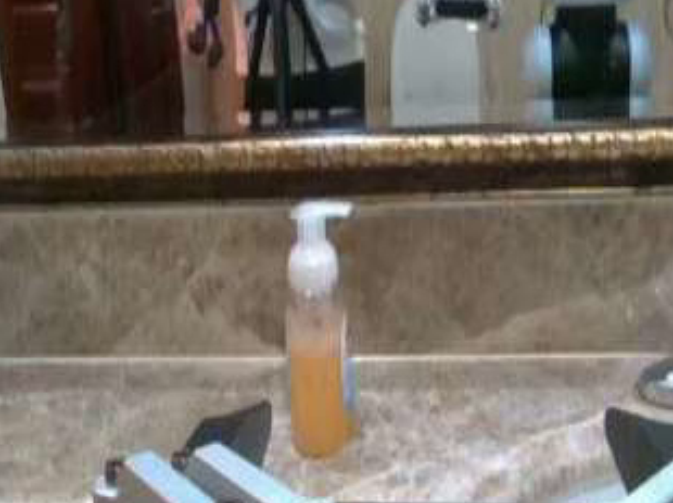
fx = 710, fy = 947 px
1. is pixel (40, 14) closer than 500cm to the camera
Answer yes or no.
Yes
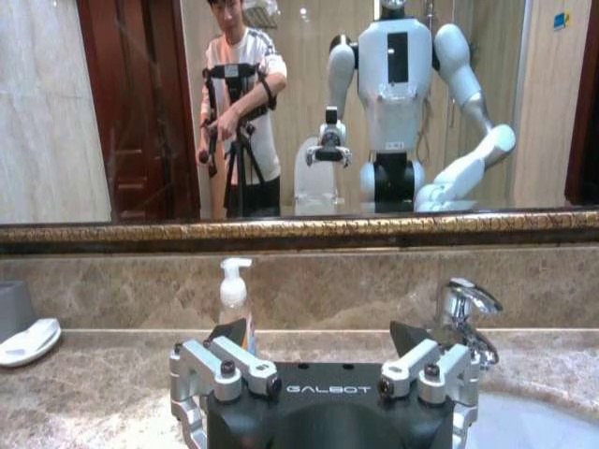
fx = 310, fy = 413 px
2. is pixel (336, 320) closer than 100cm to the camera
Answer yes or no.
Yes
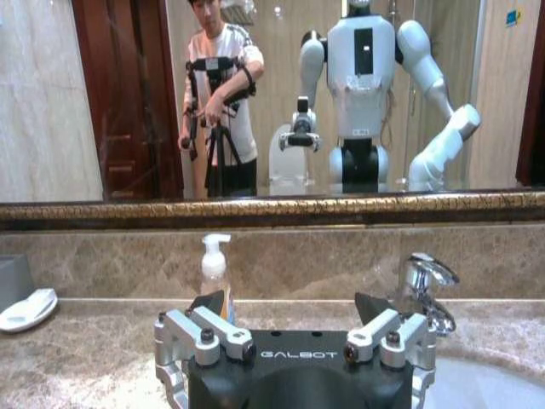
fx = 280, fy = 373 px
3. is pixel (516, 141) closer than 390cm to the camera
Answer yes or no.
Yes
